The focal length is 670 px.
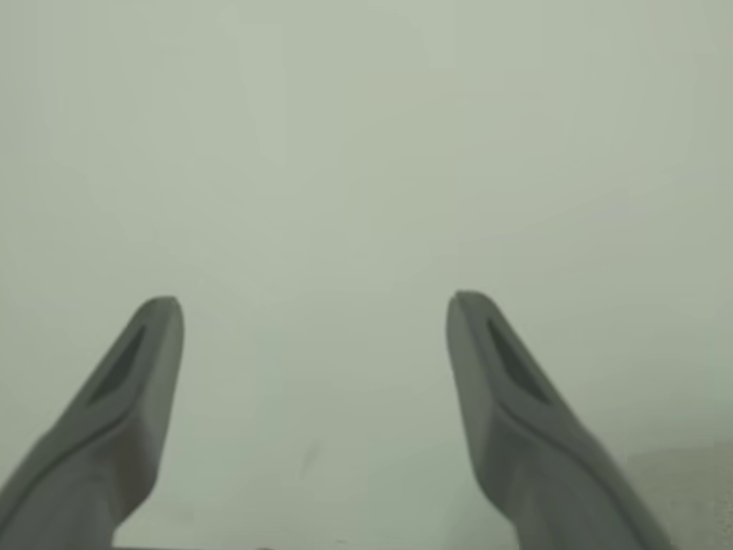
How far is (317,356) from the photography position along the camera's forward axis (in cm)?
68.9

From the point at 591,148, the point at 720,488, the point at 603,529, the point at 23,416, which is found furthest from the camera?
the point at 23,416

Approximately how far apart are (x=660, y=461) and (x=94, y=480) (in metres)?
0.464

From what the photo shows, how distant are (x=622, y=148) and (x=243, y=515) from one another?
0.562m

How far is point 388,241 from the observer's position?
63.8 cm

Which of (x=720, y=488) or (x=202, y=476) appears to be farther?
(x=202, y=476)

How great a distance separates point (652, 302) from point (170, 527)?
599 millimetres

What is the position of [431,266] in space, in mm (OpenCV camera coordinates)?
(60, -7, 644)

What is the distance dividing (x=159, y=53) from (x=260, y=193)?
0.488 ft

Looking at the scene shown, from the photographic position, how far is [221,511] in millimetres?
777

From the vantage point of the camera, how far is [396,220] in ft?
2.068

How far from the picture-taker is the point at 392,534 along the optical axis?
30.40 inches

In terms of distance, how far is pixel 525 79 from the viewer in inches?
22.78

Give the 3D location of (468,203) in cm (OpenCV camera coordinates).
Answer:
(8.9, -6.1, 61.9)

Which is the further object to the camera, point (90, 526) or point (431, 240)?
point (431, 240)

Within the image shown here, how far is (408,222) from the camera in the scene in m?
0.630

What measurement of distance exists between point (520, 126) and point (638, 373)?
267 millimetres

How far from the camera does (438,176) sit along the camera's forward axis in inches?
24.14

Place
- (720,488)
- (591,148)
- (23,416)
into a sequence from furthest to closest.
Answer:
(23,416), (591,148), (720,488)

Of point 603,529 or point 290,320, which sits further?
point 290,320

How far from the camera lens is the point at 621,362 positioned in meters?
0.668

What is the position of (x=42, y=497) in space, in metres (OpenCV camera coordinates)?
(-0.037, 0.025, 0.071)

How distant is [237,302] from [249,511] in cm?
27.6
